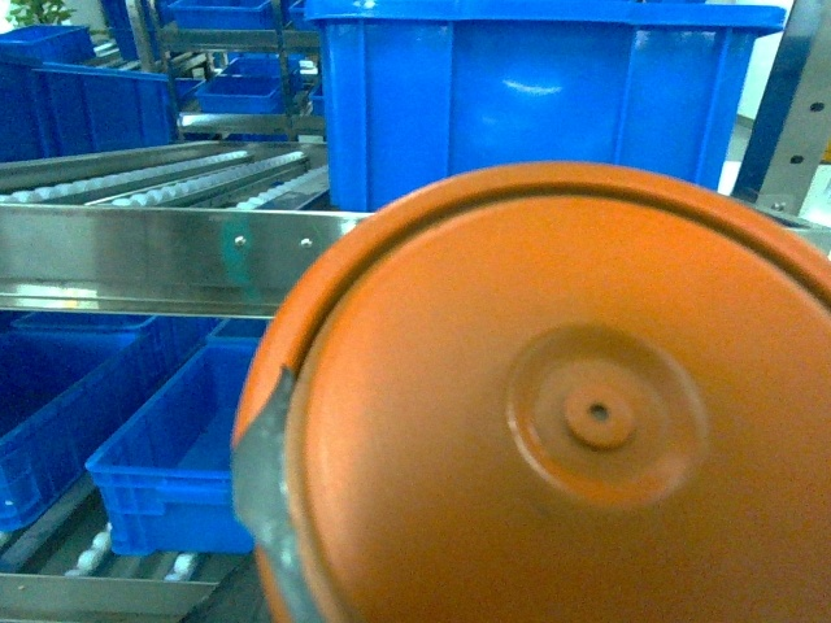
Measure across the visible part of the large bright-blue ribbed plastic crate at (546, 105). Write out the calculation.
Actual size ≈ 31.7 cm
Edge pixels: (326, 105), (736, 105)
Size in pixels = 736 - 326 = 410 px
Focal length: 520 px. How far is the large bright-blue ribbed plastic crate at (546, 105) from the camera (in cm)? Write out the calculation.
Depth = focal length · actual size / size in pixels = 520 · 31.7 / 410 = 40.2 cm
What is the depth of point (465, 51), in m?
0.385
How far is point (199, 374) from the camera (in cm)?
104.9
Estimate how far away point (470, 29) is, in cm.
37.9
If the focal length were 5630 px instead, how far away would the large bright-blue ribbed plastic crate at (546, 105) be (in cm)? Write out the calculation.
Depth = focal length · actual size / size in pixels = 5630 · 31.7 / 410 = 435.3 cm
